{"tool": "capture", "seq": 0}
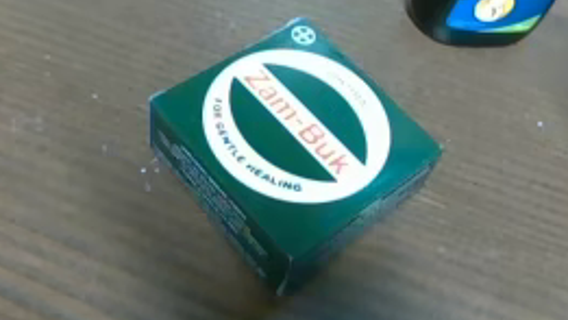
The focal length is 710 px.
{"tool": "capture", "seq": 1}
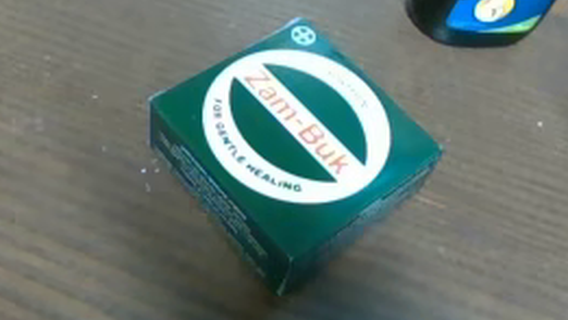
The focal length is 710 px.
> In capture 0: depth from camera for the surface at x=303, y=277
Approximately 20.5cm
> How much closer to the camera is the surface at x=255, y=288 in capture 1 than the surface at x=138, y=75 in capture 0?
3.6cm
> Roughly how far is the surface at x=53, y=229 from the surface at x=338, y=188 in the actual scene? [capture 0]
Approximately 8.5cm
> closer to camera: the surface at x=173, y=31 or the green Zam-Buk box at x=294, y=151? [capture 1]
The green Zam-Buk box at x=294, y=151
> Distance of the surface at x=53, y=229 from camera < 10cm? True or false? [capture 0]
False
